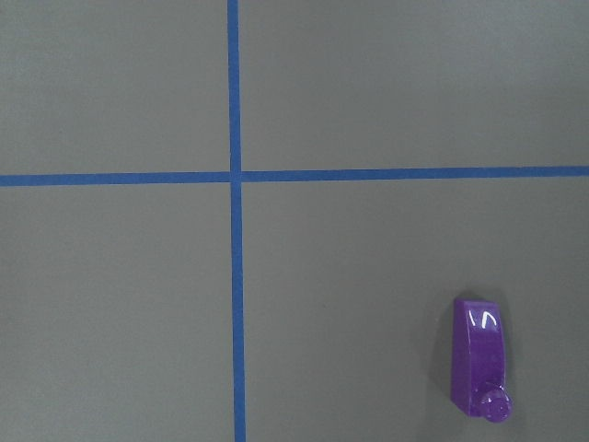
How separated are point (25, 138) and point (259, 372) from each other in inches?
12.08

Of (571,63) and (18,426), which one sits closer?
(18,426)

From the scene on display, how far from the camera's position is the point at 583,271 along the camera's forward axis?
410 mm

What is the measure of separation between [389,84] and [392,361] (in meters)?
0.263

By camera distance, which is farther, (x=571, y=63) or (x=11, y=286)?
(x=571, y=63)

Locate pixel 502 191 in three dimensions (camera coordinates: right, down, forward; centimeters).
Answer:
(20.0, -3.0, 41.0)

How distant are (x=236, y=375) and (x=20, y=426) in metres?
0.201

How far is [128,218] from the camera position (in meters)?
0.396

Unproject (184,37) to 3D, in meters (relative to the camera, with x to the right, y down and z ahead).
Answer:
(-0.104, -0.176, 0.405)

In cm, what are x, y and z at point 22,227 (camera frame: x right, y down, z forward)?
(-25.0, 0.5, 39.2)

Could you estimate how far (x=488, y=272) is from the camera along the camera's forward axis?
40.7 centimetres

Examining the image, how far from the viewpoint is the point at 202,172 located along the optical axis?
15.75 inches

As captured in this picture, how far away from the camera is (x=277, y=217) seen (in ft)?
1.315

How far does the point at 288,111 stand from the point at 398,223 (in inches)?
5.84

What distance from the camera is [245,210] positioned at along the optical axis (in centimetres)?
40.0

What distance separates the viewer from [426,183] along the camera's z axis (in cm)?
40.8

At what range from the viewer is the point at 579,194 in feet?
1.354

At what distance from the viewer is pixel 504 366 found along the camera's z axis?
0.369 metres

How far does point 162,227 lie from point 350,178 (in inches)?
7.16

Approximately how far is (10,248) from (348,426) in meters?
0.352
